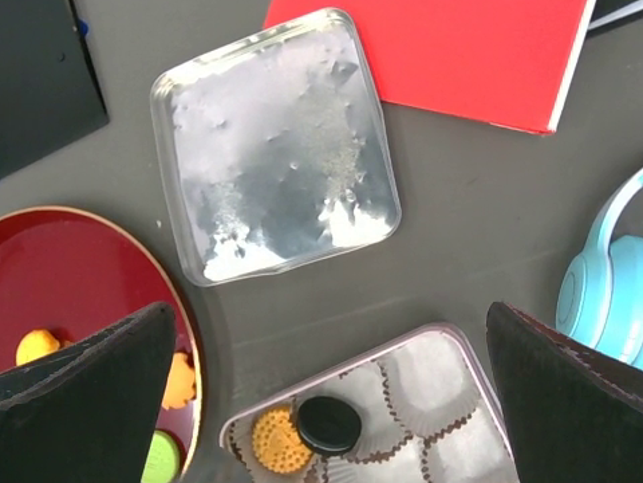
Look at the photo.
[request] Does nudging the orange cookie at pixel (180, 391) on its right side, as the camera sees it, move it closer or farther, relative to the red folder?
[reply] farther
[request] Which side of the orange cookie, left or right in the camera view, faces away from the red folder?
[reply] left
